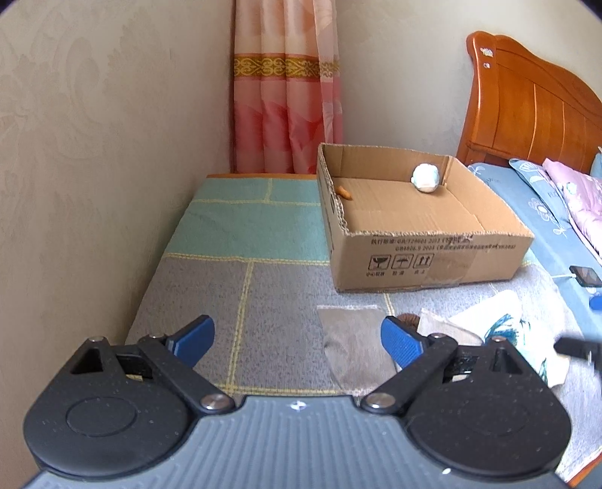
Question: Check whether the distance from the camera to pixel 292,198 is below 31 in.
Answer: yes

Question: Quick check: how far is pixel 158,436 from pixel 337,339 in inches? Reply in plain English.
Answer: The vector from pixel 158,436 to pixel 337,339 has a length of 7.8 in.

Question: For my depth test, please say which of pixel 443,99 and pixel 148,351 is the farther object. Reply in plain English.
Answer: Depth comparison of pixel 443,99 and pixel 148,351: the farther is pixel 443,99.

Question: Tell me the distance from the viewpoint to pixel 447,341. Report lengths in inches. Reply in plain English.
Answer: Pixel 447,341 appears at a camera distance of 3.6 in.

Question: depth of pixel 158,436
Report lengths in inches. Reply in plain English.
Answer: Pixel 158,436 appears at a camera distance of 1.7 in.

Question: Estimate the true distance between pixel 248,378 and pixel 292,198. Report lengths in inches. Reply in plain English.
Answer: Between pixel 248,378 and pixel 292,198, the distance is 11.4 in.

